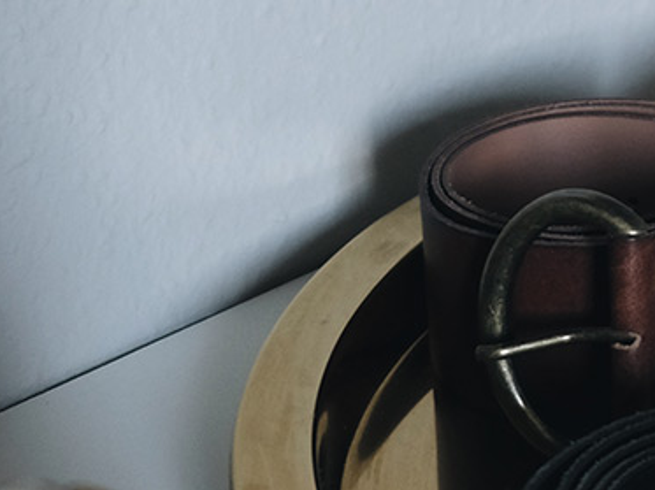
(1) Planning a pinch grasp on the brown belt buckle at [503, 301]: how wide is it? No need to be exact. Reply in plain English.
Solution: The span of the brown belt buckle at [503, 301] from edge to edge is 4 cm.
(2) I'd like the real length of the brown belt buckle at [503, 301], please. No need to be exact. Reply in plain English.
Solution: The span of the brown belt buckle at [503, 301] along its longest direction is 6 cm.
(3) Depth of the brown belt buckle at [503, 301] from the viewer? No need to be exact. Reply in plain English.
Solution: Relative to the camera, the brown belt buckle at [503, 301] sits at a depth of 62 cm.
